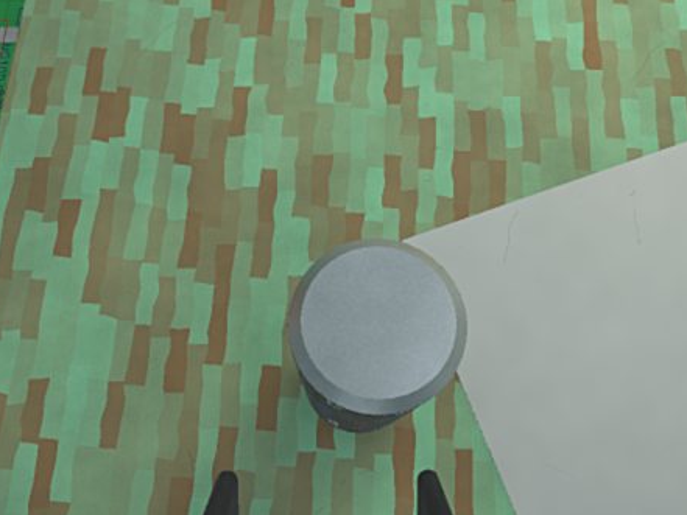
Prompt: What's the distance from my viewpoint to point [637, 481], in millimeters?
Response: 302 millimeters

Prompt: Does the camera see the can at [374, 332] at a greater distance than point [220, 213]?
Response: no

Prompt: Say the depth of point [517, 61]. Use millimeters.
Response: 371 millimeters

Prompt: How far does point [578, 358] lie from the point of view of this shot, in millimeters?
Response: 319 millimeters

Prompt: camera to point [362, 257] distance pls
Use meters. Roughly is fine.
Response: 0.19 meters

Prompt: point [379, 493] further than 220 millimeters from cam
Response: yes

